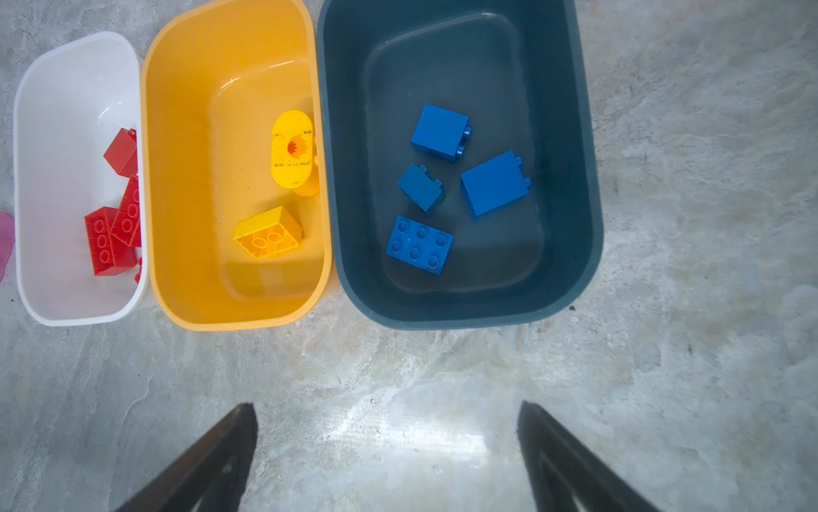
(1) Rotate this picture by 180°. Which side is the square yellow brick at pixel (268, 233) on relative to the blue cube brick at pixel (419, 244), right or left?
Solution: right
(2) To line the blue cube brick at pixel (419, 244) up horizontally with the square yellow brick at pixel (268, 233) in the image, which way should it slide, left or right?
Solution: left
